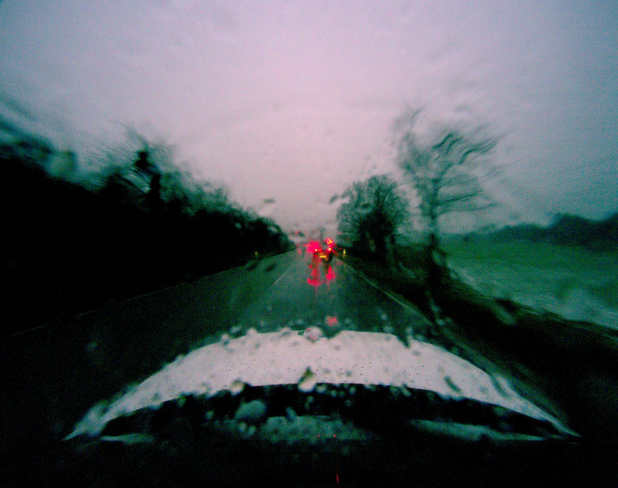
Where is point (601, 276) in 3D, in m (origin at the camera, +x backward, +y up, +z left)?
(-25.29, -3.60, -31.54)

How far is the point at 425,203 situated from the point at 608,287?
2175 centimetres

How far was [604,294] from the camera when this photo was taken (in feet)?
56.4

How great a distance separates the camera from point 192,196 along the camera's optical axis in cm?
2104

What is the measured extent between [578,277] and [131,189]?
40.8 metres

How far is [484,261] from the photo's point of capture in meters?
44.4

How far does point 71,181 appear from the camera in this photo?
32.6ft

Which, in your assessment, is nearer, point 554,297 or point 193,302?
point 193,302

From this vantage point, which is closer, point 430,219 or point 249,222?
point 430,219

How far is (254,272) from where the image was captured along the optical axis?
12.9 m

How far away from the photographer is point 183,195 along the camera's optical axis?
17398mm

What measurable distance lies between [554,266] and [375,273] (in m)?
40.7

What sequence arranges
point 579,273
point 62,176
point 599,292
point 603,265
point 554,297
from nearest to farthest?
point 62,176 → point 554,297 → point 599,292 → point 579,273 → point 603,265

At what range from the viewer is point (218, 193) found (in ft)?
80.0

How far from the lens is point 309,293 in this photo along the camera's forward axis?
23.2ft

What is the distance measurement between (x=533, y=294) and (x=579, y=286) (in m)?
6.61

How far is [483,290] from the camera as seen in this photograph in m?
20.0

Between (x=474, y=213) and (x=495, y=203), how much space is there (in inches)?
77.8

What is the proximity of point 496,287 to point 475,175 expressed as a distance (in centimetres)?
1606

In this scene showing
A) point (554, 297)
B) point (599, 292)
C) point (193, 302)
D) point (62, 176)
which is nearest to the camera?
point (193, 302)

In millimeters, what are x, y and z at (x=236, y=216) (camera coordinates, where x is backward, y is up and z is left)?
(-30373, 3355, 10090)

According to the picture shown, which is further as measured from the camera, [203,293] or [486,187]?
[486,187]

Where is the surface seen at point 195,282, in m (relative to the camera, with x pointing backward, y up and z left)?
(-9.79, -1.67, 4.97)
